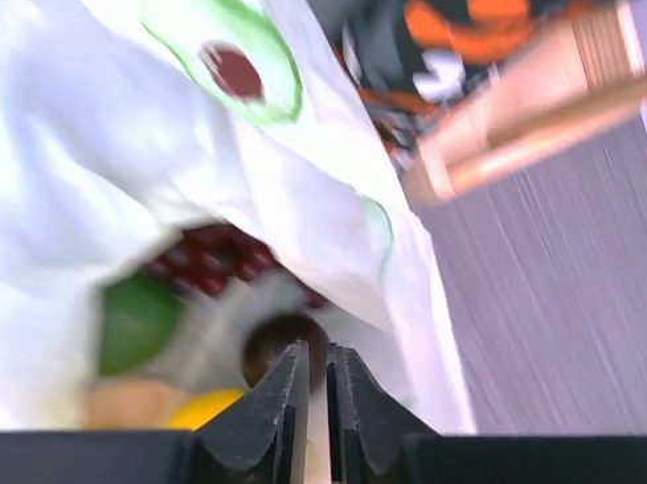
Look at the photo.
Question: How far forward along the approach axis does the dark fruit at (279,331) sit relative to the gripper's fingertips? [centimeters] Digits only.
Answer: 13.4

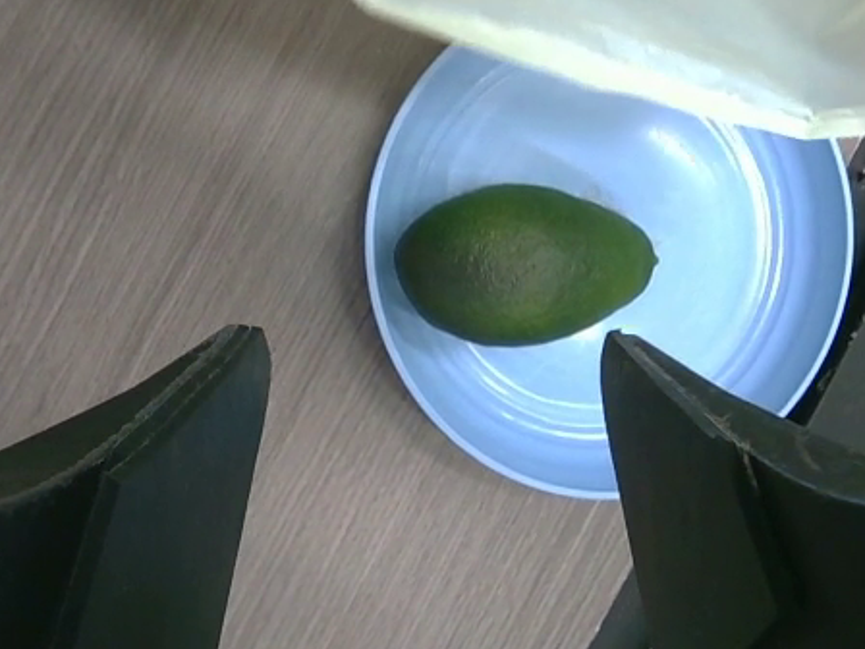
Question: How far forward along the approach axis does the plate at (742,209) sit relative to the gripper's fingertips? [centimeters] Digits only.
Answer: 13.6

